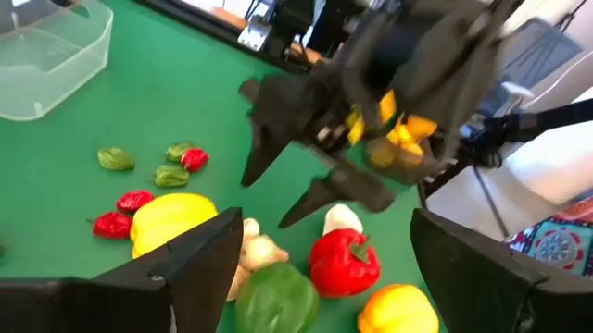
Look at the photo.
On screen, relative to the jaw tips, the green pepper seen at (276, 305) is lower.
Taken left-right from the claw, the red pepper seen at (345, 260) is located 0.04 m to the right.
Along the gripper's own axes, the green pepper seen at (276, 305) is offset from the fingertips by 0.03 m to the left, 0.15 m down and 0.12 m forward.
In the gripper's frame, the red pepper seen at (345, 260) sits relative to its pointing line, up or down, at 0.15 m down.
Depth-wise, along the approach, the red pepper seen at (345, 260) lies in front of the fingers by 0.18 m.
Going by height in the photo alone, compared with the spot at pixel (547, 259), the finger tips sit higher.
